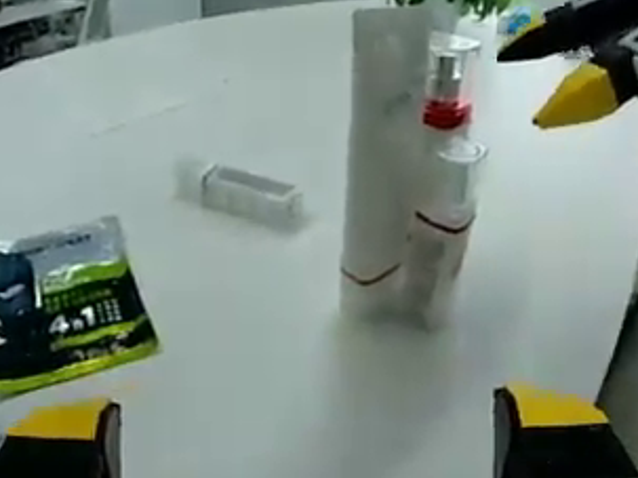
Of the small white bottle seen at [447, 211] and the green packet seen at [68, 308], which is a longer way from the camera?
the green packet
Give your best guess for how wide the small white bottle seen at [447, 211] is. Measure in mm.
31 mm
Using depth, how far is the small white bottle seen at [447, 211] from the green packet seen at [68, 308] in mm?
252 mm
